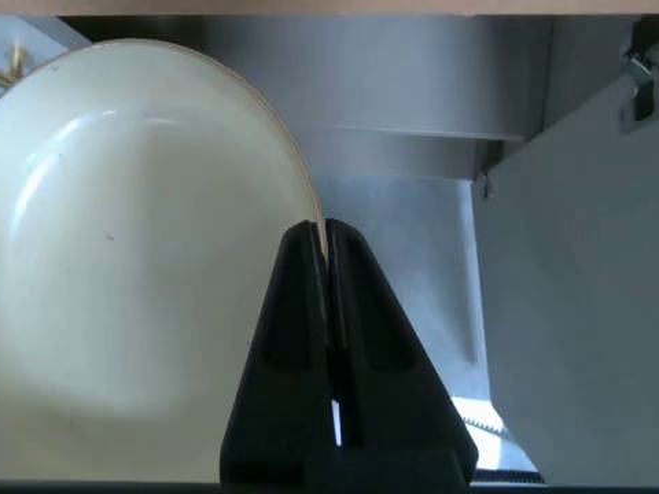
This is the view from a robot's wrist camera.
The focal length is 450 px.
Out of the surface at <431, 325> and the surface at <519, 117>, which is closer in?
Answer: the surface at <519, 117>
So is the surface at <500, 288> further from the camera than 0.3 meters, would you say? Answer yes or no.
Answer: yes
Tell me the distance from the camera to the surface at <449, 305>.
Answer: 0.911 meters
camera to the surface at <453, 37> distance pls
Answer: 0.510 meters
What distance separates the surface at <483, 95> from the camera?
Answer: 0.505 meters
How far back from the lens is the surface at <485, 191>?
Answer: 0.662 meters
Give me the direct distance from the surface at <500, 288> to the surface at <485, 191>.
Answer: 0.145 meters
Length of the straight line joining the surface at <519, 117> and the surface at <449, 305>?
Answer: 0.484 meters
